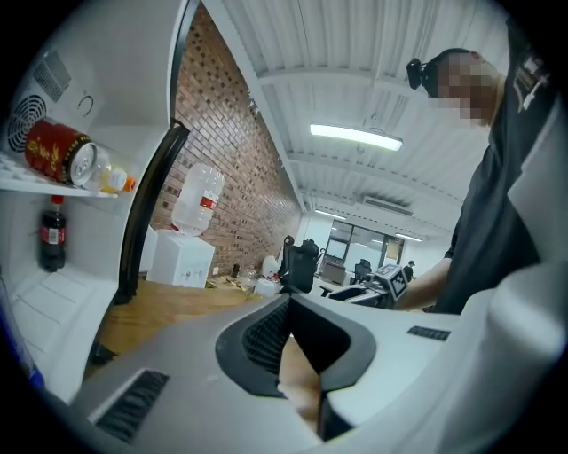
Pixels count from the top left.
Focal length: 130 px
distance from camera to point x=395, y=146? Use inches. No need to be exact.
Point x=395, y=146 sits about 49 in away.

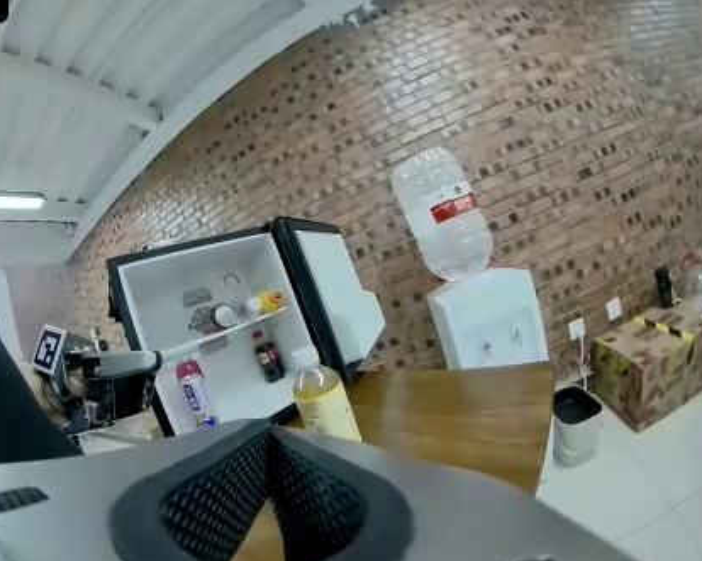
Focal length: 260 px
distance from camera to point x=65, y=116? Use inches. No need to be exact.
Point x=65, y=116 sits about 39 in away.

